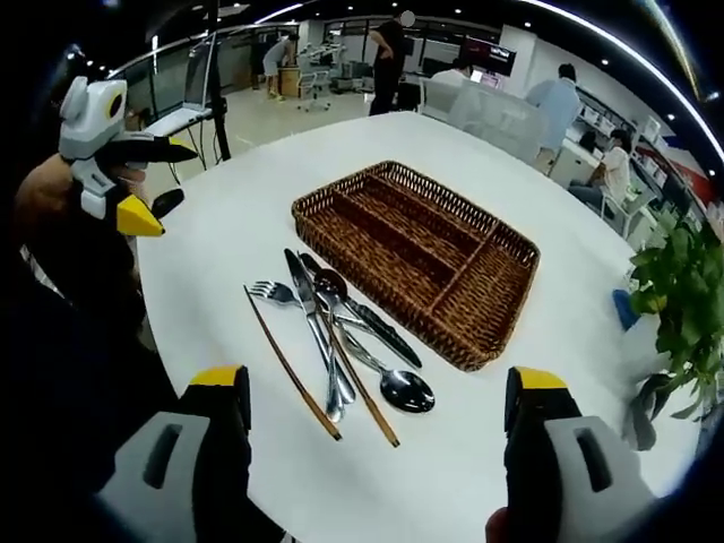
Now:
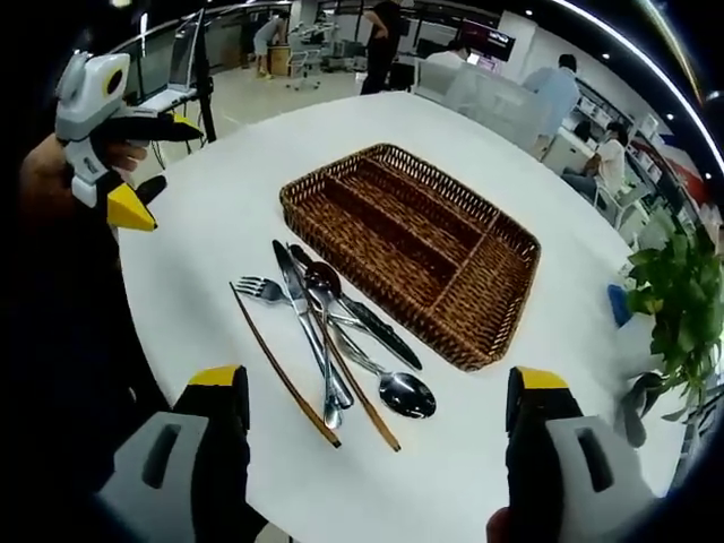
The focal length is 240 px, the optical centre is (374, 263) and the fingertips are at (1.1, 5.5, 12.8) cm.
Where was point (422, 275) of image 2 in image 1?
[424, 281]
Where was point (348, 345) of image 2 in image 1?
[352, 344]
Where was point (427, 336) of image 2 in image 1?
[427, 336]
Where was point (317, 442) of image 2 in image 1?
[319, 437]
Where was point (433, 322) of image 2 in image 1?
[431, 321]
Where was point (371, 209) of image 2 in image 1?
[376, 221]
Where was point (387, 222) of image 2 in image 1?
[390, 232]
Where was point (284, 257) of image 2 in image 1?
[295, 264]
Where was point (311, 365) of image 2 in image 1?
[317, 362]
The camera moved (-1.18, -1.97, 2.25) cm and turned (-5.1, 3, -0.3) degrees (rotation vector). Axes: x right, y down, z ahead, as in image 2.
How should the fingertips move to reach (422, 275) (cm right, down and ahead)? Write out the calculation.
Match in image 1: (424, 281)
Lens distortion: small
Corrected for the turn = (424, 281) rotated by (5.1, -3, 0.3) degrees = (411, 260)
Parallax in y = 260 - 275 = -15 px
Pixels from centre = 260 - 263 = -3 px
Depth = (focal length * move down - pixels from centre * move ahead) / parallax = (240 * (-1.97) - (-3) * 2.25) / (-15) = (-472.8 - (-6.75)) / (-15) = -466.05 / (-15) = 31.1 cm
Right of the camera = (x - centre x) * depth / focal length = (422 - 374) * 31.1 / 240 = 6.2 cm
Down from the camera = (y - centre y) * depth / focal length = (275 - 263) * 31.1 / 240 = 1.6 cm
Offset = (right, down, depth) - fingertips = (6.2, 1.6, 31.1) - (1.1, 5.5, 12.8) = (5.1, -3.9, 18.3) cm
Between the fingers? no
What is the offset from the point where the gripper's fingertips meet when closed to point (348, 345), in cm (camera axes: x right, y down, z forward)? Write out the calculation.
Match in image 1: (352, 344)
Lens distortion: small
Corrected for the turn = (352, 344) rotated by (5.1, -3, 0.3) degrees = (340, 321)
Parallax in y = 321 - 345 = -24 px
Pixels from centre = 321 - 263 = 58 px
Depth = (focal length * move down - pixels from centre * move ahead) / parallax = (240 * (-1.97) - 58 * 2.25) / (-24) = (-472.8 - 130.5) / (-24) = -603.3 / (-24) = 25.1 cm
Right of the camera ~ -2.9 cm
Down from the camera ~ 9.0 cm
Offset = (right, down, depth) - fingertips = (-2.9, 9.0, 25.1) - (1.1, 5.5, 12.8) = (-4.0, 3.5, 12.3) cm
Between the fingers? no
